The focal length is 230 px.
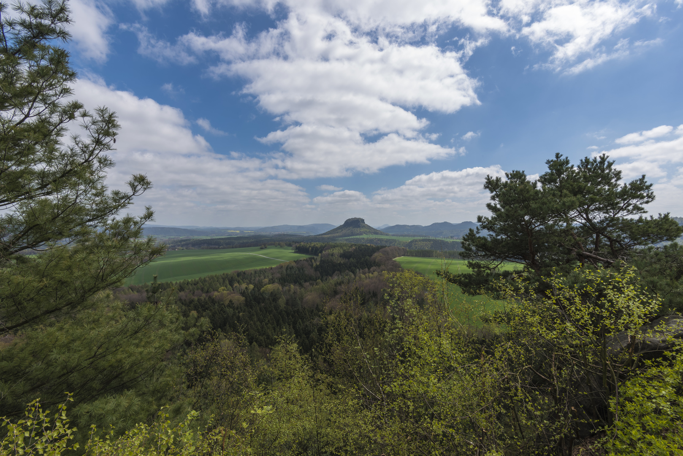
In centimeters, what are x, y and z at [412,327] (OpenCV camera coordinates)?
(296, 416, 947)

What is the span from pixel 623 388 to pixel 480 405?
3.18 metres

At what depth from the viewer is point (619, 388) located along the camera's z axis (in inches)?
190

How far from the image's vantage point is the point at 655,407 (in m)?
3.61

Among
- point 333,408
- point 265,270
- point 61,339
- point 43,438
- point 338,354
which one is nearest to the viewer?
point 43,438

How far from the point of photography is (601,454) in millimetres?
5785

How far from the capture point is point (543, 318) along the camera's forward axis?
6.96 metres

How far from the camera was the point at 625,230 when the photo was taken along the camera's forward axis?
12.7m

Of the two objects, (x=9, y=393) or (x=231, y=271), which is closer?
(x=9, y=393)

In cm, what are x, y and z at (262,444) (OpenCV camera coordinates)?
(-383, 1052, 1105)

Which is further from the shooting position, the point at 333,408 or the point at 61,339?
the point at 333,408

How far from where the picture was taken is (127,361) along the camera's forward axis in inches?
264

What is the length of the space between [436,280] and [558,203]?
690cm

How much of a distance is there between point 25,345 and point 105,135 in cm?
544

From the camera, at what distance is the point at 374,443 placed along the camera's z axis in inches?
300

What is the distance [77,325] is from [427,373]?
33.2 feet

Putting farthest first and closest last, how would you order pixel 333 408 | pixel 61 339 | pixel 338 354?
1. pixel 338 354
2. pixel 333 408
3. pixel 61 339

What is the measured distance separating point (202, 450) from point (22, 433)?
9.54 ft

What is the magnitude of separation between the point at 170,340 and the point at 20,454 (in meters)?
6.41

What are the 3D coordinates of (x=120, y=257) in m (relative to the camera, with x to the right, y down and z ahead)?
(-5.97, 0.80, 6.14)

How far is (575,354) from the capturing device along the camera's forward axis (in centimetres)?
660

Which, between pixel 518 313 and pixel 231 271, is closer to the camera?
pixel 518 313

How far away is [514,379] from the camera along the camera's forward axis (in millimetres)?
7332
